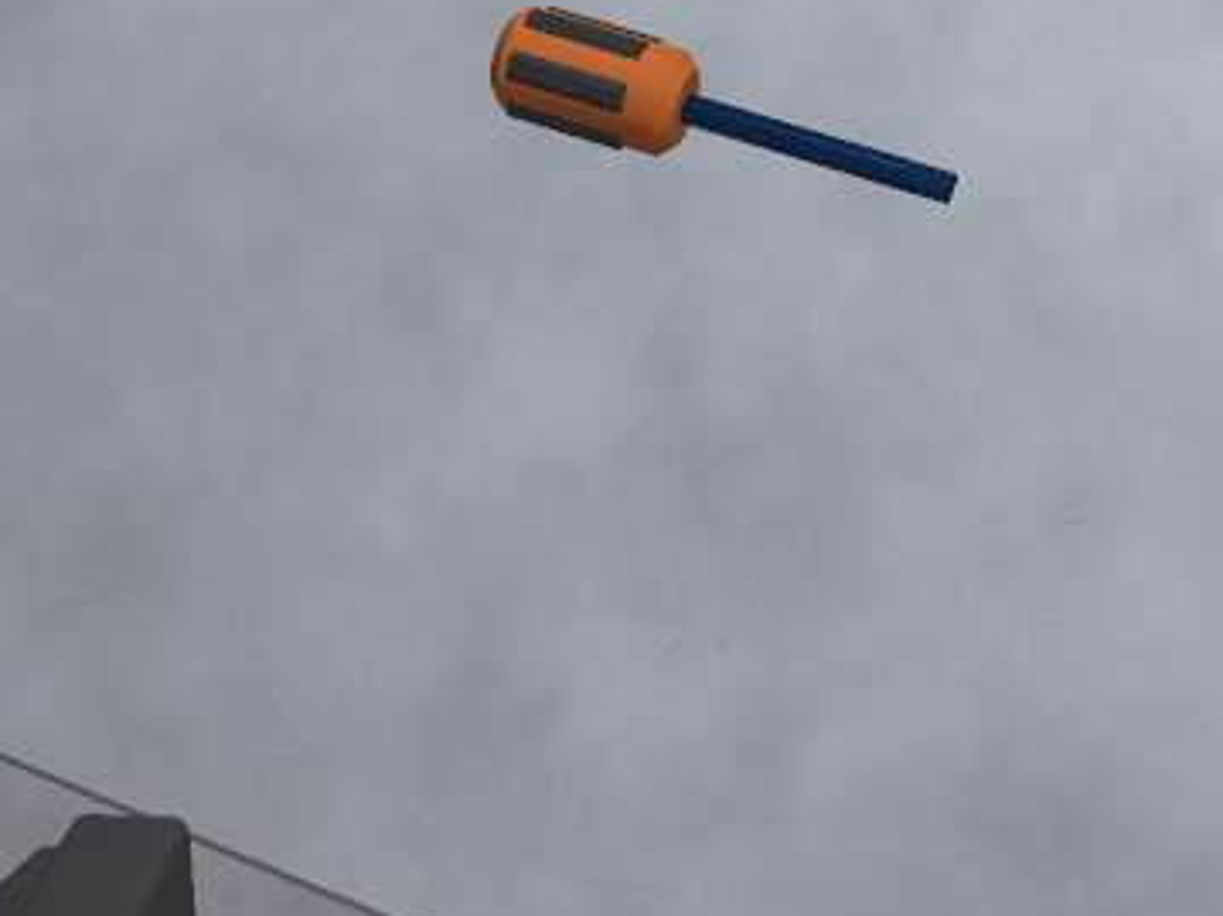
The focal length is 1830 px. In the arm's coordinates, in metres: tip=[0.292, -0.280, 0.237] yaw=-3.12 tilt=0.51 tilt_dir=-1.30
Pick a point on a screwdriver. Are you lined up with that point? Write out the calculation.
Screwdriver: at (659, 100)
Spot straight below the gripper: (976, 706)
Error right in the picture ≈ -0.061 m
Error up in the picture ≈ 0.117 m
Picture right, in the arm's axes = (cos(yaw), sin(yaw)) = (cos(-3.12), sin(-3.12)) = (-1.000, -0.022)
Picture up, in the arm's axes = (-sin(yaw), cos(yaw)) = (0.022, -1.000)
Move = error right × picture right + error up × picture up = -0.061 × (-1.000, -0.022) + 0.117 × (0.022, -1.000) = (0.064, -0.116) m
Target = tip + move = (0.292, -0.280) + (0.064, -0.116) = (0.356, -0.396) m
Length of the move = √(0.064² + (-0.116)²) = 0.132 m
Lined up (within 0.02 m)? 0.132 ≥ 0.02, so no
